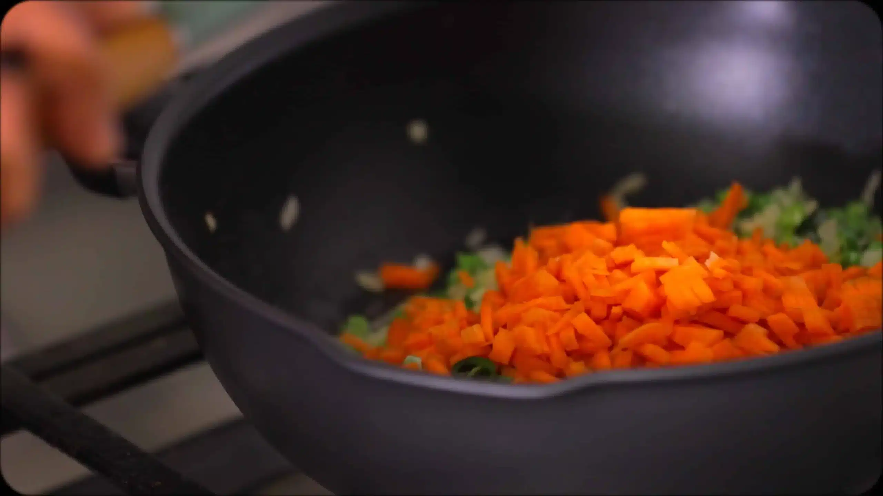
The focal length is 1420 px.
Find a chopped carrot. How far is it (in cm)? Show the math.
Pixel: (408, 276)
Edges: (380, 276), (437, 275)
Size in pixels = sqrt((437 - 380)^2 + (276 - 275)^2) = 57 px
Physical size ≈ 1.9 cm
Depth = focal length * physical size / size in pixels = 1420 * 1.9 / 57 = 47.3 cm
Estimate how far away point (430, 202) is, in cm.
47.9
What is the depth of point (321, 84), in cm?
44.7
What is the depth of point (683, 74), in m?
0.476
